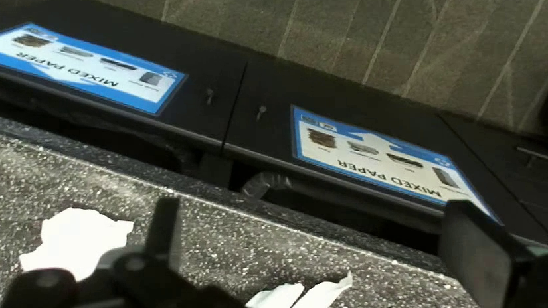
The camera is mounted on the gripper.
Kindly provide the distance between the surface at (266, 160) and the surface at (299, 122).
a) 0.18 m
b) 0.37 m
Answer: a)
Kindly provide the distance between the surface at (85, 110) and the surface at (372, 244).
a) 0.67 m
b) 2.05 m
c) 0.38 m
d) 1.17 m
Answer: c)
Kindly provide the distance between the surface at (424, 268) and the surface at (279, 109).
a) 0.09 m
b) 0.41 m
c) 0.05 m
d) 0.20 m
Answer: b)
Please tell me the depth of the surface at (266, 160) as seen from the camera.
a) 0.63 m
b) 0.41 m
Answer: a)
Looking at this photo, what's the depth of the surface at (372, 244)?
a) 0.22 m
b) 0.48 m
Answer: b)
Which is closer to the camera if you compare the surface at (478, 89) and the surface at (85, 110)?
a) the surface at (478, 89)
b) the surface at (85, 110)
Answer: b)
Is the surface at (279, 109) nearer to the camera than the surface at (424, 268), or the other way round?
a) the surface at (424, 268)
b) the surface at (279, 109)
Answer: a)
Compute the depth of the surface at (299, 122) in camera coordinates.
a) 0.79 m
b) 0.51 m
Answer: a)
